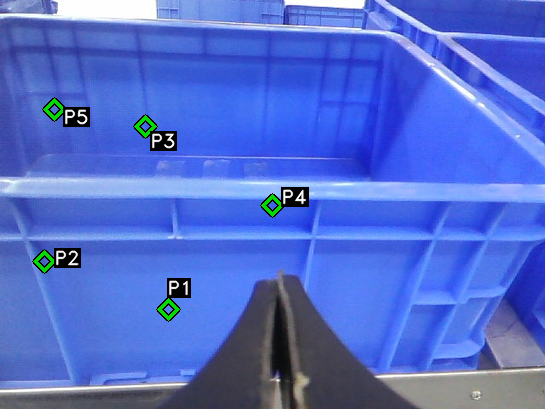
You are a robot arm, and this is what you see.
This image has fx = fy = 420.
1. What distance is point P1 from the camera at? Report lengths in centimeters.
Estimated at 24.0 centimetres.
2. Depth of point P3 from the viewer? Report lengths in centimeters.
47.6 centimetres or so.
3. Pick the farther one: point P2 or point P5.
I'd go with point P5.
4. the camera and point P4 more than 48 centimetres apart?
no
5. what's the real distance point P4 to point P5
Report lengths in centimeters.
It comes to 36.8 centimetres.
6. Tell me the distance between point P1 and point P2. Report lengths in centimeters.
approx 7.0 centimetres
